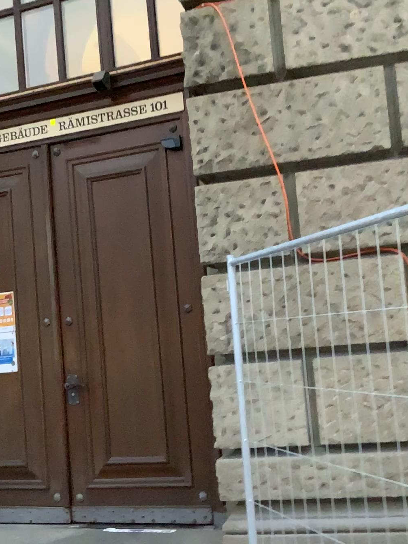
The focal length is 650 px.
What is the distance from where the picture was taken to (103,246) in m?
4.67

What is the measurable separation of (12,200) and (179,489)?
8.11ft

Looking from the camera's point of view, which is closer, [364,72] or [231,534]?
[364,72]

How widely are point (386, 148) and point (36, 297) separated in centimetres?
278

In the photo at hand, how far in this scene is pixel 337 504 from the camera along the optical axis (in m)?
3.26

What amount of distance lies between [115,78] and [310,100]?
172 cm

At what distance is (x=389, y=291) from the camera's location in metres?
3.08

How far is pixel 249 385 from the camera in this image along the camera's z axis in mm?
3396

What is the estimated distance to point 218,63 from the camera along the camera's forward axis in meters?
3.62

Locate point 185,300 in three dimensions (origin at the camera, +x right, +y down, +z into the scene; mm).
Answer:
(-126, 198, 4452)

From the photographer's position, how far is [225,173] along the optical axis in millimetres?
3565

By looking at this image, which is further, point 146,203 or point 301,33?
point 146,203

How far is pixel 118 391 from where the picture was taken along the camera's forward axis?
180 inches

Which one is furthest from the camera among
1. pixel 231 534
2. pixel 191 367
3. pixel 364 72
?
pixel 191 367

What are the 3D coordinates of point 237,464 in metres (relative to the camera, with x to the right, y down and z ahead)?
(0.18, 1.06, 3.52)

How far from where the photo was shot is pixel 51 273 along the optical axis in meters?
4.81

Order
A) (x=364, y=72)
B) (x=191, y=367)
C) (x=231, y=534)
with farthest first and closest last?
(x=191, y=367)
(x=231, y=534)
(x=364, y=72)

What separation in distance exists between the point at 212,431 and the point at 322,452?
2.58ft

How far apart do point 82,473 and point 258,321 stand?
2.21 m

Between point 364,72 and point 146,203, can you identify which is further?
point 146,203

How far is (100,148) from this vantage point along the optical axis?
4.74 meters

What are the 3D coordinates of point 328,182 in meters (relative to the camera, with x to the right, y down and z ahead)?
(0.66, -0.48, 3.42)

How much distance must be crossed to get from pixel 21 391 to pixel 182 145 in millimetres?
2176
